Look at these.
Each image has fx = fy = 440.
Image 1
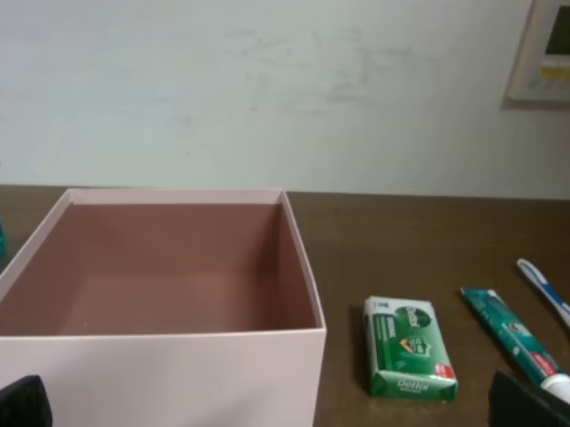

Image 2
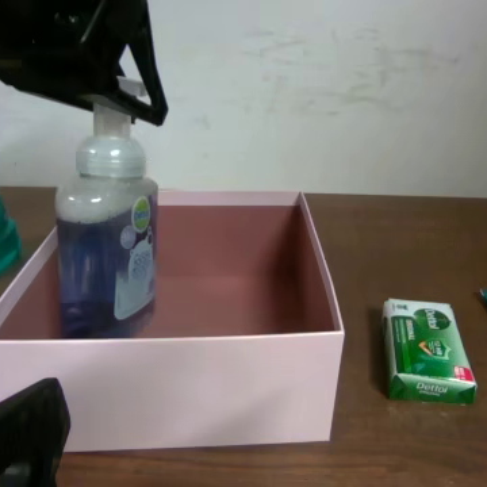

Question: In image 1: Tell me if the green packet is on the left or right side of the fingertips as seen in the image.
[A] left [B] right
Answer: [B] right

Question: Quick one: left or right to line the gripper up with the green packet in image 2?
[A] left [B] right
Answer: [B] right

